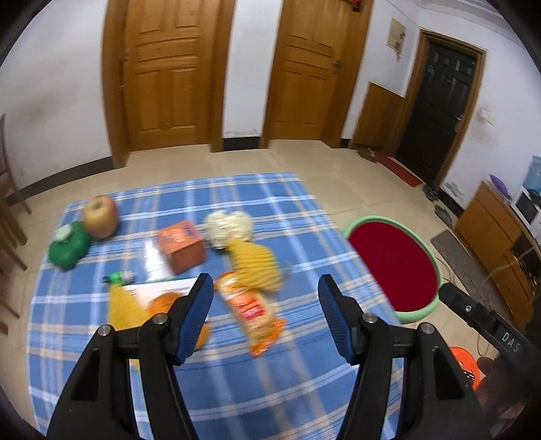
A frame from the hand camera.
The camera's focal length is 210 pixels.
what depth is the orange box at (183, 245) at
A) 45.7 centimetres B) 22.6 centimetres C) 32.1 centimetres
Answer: B)
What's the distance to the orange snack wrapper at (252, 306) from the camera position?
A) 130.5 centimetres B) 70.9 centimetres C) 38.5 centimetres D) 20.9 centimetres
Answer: D)
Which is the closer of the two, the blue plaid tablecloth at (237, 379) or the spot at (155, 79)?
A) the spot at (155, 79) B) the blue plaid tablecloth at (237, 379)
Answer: B)
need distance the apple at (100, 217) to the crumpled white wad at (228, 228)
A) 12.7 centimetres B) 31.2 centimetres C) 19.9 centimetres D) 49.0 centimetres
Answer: C)
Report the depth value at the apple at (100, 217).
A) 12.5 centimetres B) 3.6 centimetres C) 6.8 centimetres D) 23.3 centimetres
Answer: D)
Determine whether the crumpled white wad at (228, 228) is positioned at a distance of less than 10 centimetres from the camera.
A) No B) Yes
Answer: A)
